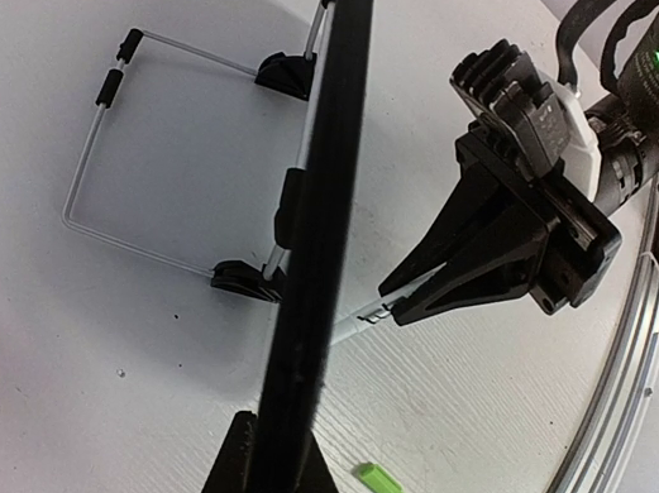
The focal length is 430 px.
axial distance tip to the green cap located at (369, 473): 78 mm
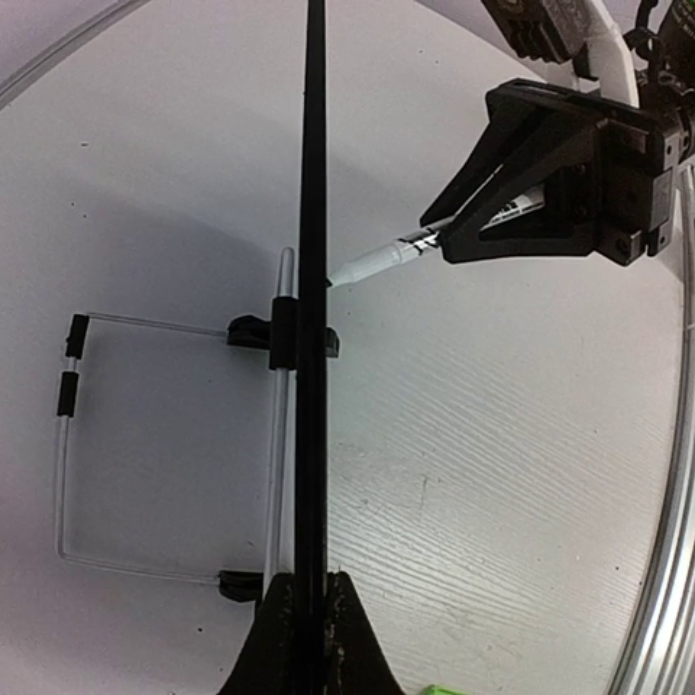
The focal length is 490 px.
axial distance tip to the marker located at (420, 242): 123 mm
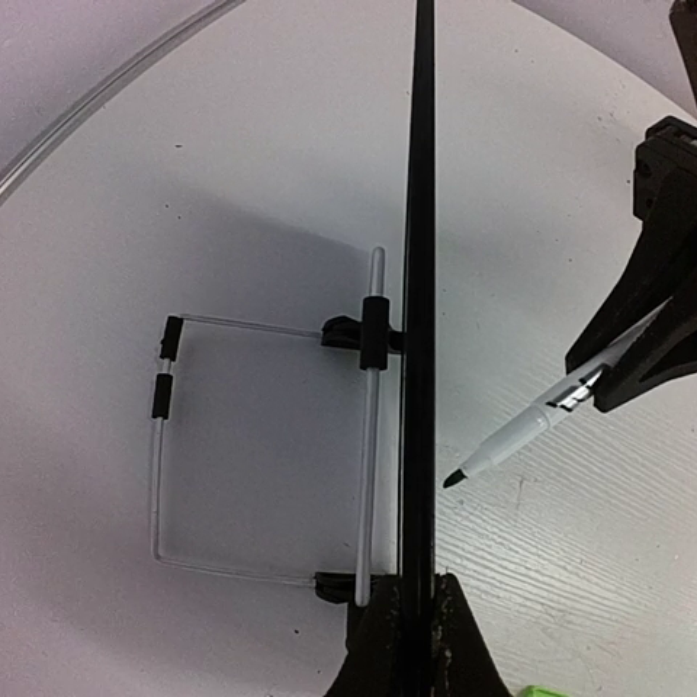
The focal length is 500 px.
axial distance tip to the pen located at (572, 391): 62 mm
